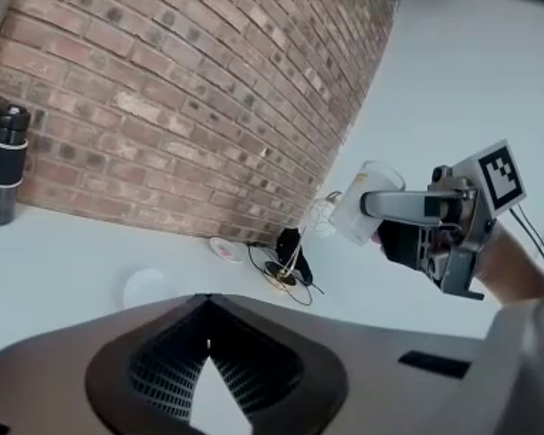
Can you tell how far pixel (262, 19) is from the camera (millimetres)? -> 506 mm
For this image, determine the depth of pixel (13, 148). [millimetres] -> 188 mm
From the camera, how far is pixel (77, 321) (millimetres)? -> 243 mm
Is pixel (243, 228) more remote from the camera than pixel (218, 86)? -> Yes
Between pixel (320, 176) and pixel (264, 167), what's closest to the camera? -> Pixel (264, 167)
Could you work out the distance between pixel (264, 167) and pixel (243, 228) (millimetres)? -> 288 mm
